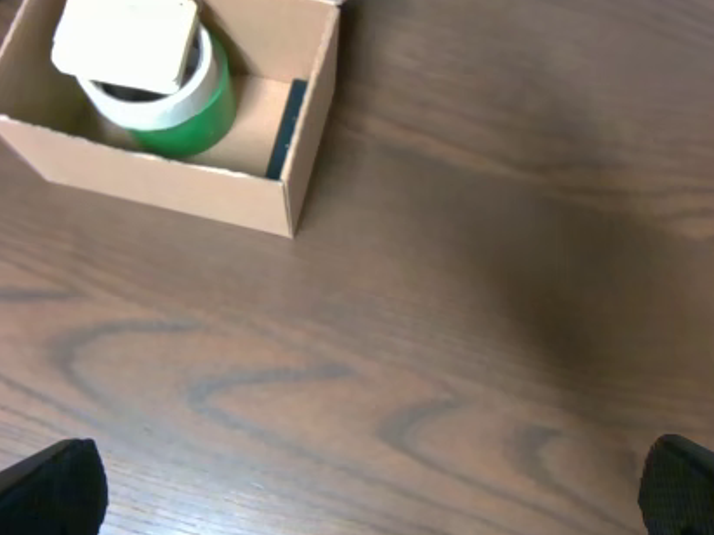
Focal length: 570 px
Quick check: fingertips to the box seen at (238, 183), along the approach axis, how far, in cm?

The box seen at (238, 183) is 25.9 cm ahead.

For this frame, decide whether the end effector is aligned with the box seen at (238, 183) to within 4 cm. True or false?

False.

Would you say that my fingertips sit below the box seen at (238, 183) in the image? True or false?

True.

